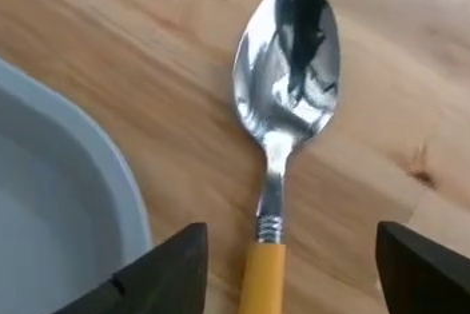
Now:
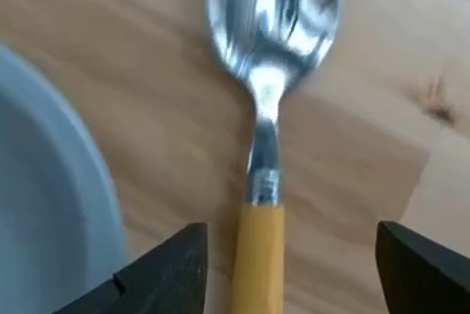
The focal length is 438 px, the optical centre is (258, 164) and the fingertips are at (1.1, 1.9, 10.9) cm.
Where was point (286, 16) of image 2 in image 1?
[295, 94]
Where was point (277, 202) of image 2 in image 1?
[279, 241]
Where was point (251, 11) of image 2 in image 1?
[269, 88]
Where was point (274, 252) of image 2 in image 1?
[274, 283]
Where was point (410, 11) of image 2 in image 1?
[399, 91]
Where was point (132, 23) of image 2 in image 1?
[173, 91]
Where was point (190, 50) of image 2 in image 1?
[217, 114]
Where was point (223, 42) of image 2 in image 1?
[245, 109]
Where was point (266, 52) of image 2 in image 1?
[278, 120]
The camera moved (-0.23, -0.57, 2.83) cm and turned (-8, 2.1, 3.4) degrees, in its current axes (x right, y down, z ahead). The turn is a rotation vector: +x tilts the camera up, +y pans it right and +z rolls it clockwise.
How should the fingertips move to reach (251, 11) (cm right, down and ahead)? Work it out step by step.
Match in image 1: (269, 88)
Lens distortion: small
Corrected for the turn = (269, 88) rotated by (8, -2.1, -3.4) degrees = (246, 23)
Disparity in y = 23 − 11 = 12 px
Pixels from centre = 23 − 164 = -141 px
Depth = (focal length × move down − pixels from centre × move ahead) ÷ disparity = (438 × (-0.57) − (-141) × 2.83) ÷ 12 = (-249.66 − (-399.03)) ÷ 12 = 149.37 ÷ 12 = 12.4 cm
Right of the camera = (x − centre x) × depth ÷ focal length = (251 − 258) × 12.4 ÷ 438 = -0.2 cm
Down from the camera = (y − centre y) × depth ÷ focal length = (11 − 164) × 12.4 ÷ 438 = -4.3 cm
From the fingertips = (right, down, depth) − fingertips = (-0.2, -4.3, 12.4) − (1.1, 1.9, 10.9) = (-1.3, -6.2, 1.5) cm
If I closed now, would that point be between the fingertips? no
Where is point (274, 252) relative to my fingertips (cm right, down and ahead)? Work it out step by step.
Match in image 1: (274, 283)
Lens distortion: small
Corrected for the turn = (274, 283) rotated by (8, -2.1, -3.4) degrees = (263, 219)
Disparity in y = 219 − 252 = -33 px
Pixels from centre = 219 − 164 = 55 px
Depth = (focal length × move down − pixels from centre × move ahead) ÷ disparity = (438 × (-0.57) − 55 × 2.83) ÷ (-33) = (-249.66 − 155.65) ÷ (-33) = -405.31 ÷ (-33) = 12.3 cm
Right of the camera = (x − centre x) × depth ÷ focal length = (274 − 258) × 12.3 ÷ 438 = 0.4 cm
Down from the camera = (y − centre y) × depth ÷ focal length = (252 − 164) × 12.3 ÷ 438 = 2.5 cm
From the fingertips = (right, down, depth) − fingertips = (0.4, 2.5, 12.3) − (1.1, 1.9, 10.9) = (-0.7, 0.6, 1.4) cm
If I closed now, would that point be between the fingertips? maybe
